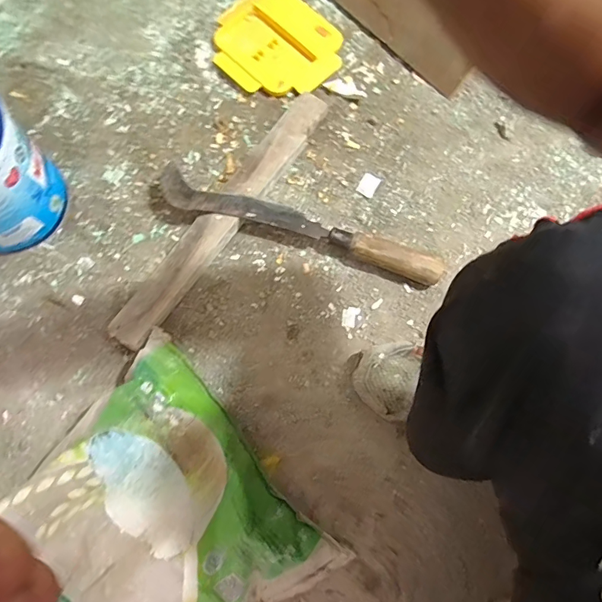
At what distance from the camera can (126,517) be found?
1.598 ft

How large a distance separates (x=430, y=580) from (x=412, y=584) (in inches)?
0.99

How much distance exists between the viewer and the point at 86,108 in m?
0.707

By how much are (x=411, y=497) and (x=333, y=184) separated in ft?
1.516

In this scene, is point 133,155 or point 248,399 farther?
point 133,155

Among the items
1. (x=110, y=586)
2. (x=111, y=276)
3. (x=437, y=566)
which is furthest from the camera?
(x=111, y=276)

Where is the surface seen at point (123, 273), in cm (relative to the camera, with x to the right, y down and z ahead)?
(-26.3, -4.0, 64.6)

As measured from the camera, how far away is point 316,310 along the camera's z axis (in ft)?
2.082

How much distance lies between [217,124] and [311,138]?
0.152 m

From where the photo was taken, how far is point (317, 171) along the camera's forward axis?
26.68 inches

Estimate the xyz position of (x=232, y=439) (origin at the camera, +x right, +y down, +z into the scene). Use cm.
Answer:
(-8.5, 17.1, 53.8)

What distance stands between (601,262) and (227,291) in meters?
0.515

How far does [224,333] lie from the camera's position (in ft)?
2.043

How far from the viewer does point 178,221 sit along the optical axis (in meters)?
0.665

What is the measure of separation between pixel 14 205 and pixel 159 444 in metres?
0.362

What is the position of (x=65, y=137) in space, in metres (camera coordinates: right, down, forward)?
(-0.376, -0.261, 0.694)

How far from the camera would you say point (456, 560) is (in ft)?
1.861

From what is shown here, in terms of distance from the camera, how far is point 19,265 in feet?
2.138

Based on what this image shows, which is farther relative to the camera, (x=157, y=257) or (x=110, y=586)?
(x=157, y=257)

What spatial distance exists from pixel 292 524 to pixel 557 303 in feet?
1.512

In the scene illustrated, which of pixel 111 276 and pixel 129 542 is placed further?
pixel 111 276

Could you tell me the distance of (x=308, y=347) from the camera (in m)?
0.626

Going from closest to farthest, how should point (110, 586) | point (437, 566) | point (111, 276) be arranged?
point (110, 586), point (437, 566), point (111, 276)
